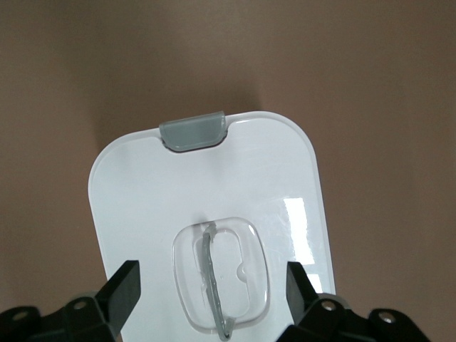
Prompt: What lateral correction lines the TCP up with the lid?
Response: left 8 millimeters

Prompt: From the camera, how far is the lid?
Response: 284 millimeters

